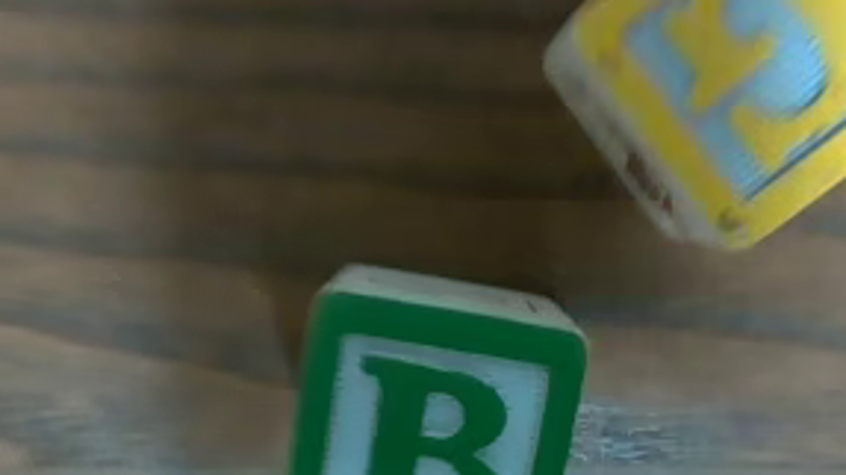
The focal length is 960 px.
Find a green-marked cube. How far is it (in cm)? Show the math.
Location: (446, 364)
Edges: (299, 402), (566, 449)
Size in the image = √((566 - 299)² + (449 - 402)²) = 271 px
Physical size ≈ 3.0 cm
Distance = focal length × physical size / size in the image = 960 × 3.0 / 271 = 10.6 cm
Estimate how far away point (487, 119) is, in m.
0.13
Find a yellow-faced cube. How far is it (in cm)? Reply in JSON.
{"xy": [767, 48], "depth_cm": 9.7}
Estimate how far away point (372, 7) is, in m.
0.13
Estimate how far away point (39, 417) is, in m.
0.14
